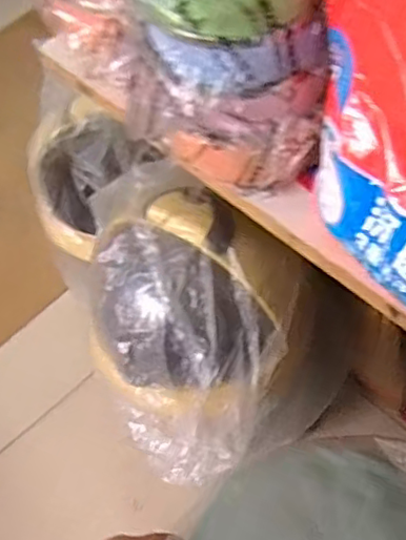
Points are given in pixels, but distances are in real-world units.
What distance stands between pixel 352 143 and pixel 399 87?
38mm

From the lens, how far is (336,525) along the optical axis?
0.480 meters

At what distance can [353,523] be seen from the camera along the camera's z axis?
18.93 inches

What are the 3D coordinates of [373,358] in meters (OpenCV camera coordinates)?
(0.200, 0.104, 0.752)

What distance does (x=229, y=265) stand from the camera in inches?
22.83

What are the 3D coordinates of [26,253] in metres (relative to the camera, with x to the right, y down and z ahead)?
(-0.284, -0.023, 1.101)

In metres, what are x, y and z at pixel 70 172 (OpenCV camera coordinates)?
(-0.150, -0.109, 0.788)

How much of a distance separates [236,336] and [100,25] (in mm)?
264

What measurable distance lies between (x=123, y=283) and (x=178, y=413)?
12.9 centimetres

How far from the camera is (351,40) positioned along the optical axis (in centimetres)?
36.8

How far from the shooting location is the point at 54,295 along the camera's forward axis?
1.037 m

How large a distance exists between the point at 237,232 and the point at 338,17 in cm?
24.7

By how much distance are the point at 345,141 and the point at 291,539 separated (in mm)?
289

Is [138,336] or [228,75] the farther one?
[138,336]

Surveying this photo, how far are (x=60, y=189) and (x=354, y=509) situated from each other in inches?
19.70

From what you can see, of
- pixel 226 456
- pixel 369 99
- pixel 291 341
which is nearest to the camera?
pixel 369 99

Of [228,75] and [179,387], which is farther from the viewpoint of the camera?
[179,387]

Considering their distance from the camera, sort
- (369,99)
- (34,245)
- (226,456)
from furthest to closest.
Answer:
1. (34,245)
2. (226,456)
3. (369,99)

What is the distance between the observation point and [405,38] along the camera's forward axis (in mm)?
345

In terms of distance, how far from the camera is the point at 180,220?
0.592 meters

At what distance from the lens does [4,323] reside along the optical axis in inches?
40.39

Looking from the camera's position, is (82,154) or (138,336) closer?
(138,336)

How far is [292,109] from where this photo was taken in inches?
16.31
